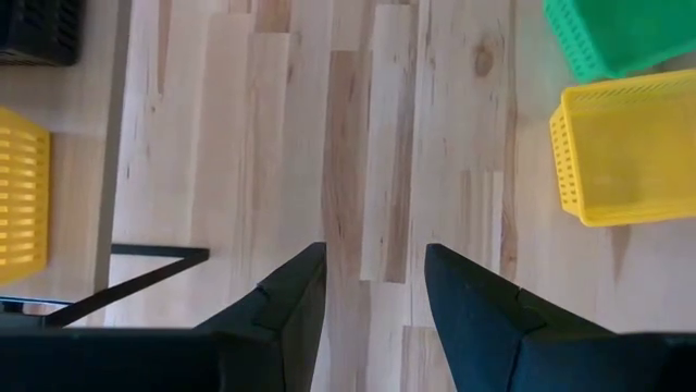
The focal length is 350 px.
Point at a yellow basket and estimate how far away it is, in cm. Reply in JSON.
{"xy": [622, 120], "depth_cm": 32.9}
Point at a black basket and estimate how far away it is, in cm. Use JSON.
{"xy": [39, 22], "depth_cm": 19.0}
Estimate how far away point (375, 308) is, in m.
0.347
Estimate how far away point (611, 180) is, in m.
0.329
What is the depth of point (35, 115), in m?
0.225
